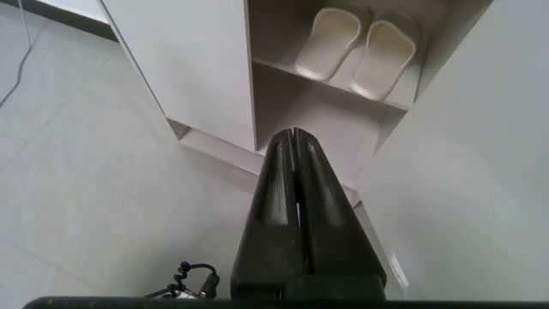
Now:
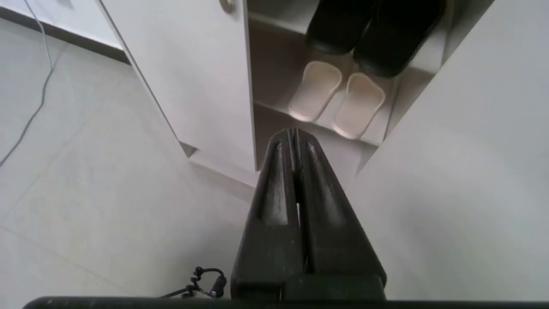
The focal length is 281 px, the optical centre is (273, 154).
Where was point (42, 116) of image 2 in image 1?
[17, 96]
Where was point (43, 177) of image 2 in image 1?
[15, 163]
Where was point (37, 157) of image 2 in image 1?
[9, 141]
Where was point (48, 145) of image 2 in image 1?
[22, 128]
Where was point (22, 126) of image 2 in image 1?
out of view
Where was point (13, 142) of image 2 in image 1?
out of view
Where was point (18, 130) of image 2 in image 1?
out of view
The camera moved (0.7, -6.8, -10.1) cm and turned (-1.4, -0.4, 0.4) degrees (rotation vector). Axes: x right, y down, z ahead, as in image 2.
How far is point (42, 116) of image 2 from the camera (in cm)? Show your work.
Match in image 1: (17, 96)
Lens distortion: small
Corrected for the turn = (17, 96) rotated by (1.4, 0.4, -0.4) degrees = (19, 91)
Parallax in y = 91 - 116 = -25 px
Pixels from centre = 91 - 154 = -63 px
Depth = (focal length · move down - pixels from centre · move ahead) / parallax = (281 · (-6.8) - (-63) · (-10.1)) / (-25) = (-1910.8 - 636.3) / (-25) = -2547.1 / (-25) = 101.9 cm
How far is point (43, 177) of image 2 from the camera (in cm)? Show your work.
Match in image 1: (15, 163)
Lens distortion: small
Corrected for the turn = (15, 163) rotated by (1.4, 0.4, -0.4) degrees = (19, 158)
Parallax in x = 19 - 43 = -24 px
Pixels from centre = 19 - 273 = -254 px
Depth = (focal length · move right - pixels from centre · move ahead) / parallax = (281 · 0.7 - (-254) · (-10.1)) / (-24) = (196.7 - 2565.4) / (-24) = -2368.7 / (-24) = 98.7 cm
